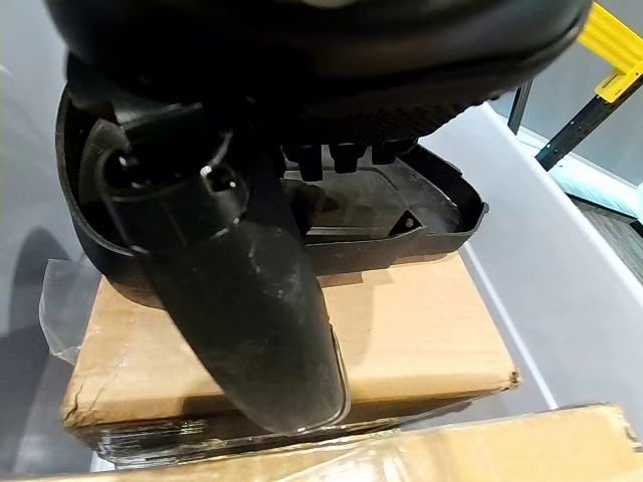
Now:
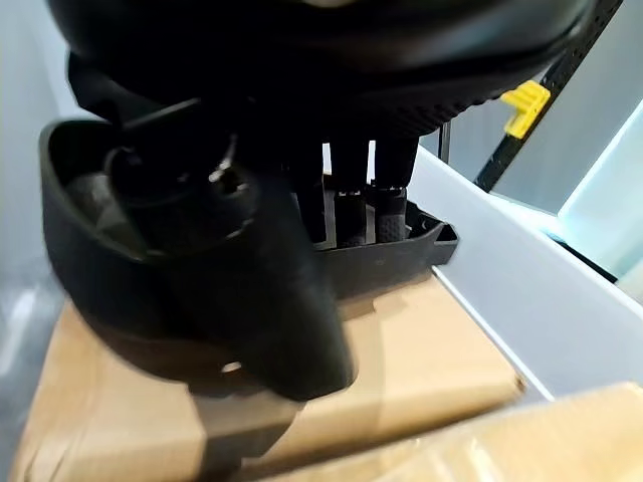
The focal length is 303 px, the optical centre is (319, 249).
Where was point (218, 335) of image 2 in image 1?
on the gripper
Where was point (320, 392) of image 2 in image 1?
on the gripper
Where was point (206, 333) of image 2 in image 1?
on the gripper
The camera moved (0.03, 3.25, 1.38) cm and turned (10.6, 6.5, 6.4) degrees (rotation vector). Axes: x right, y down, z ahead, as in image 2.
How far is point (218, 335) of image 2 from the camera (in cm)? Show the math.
Same point in image 1: it moves with the camera, so can't triangulate
Estimated depth ≈ 7.0 cm
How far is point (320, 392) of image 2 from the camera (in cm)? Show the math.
Same point in image 1: it moves with the camera, so can't triangulate
Estimated depth ≈ 8.7 cm
